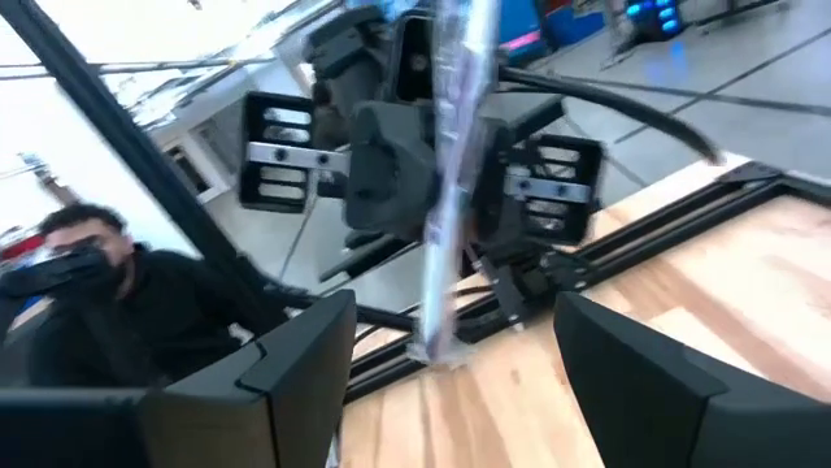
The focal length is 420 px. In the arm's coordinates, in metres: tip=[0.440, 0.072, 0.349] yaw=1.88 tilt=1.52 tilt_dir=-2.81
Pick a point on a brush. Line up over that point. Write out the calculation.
Brush: at (455, 170)
Spot straight below the gripper: below the image
Gap right in the image ≈ 0.014 m
Gap up in the image ≈ 0.035 m
Image right, in the arm's axes = (cos(yaw), sin(yaw)) = (cos(1.88), sin(1.88)) = (-0.304, 0.953)
Image up, in the arm's axes = (-sin(yaw), cos(yaw)) = (-0.953, -0.304)
Move = gap right × image right + gap up × image up = 0.014 × (-0.304, 0.953) + 0.035 × (-0.953, -0.304) = (-0.038, 0.003) m
Target = tip + move = (0.440, 0.072) + (-0.038, 0.003) = (0.402, 0.075) m
Distance to move = √((-0.038)² + 0.003²) = 0.038 m
Lined up before moving (within 0.02 m)? 0.038 ≥ 0.02, so no
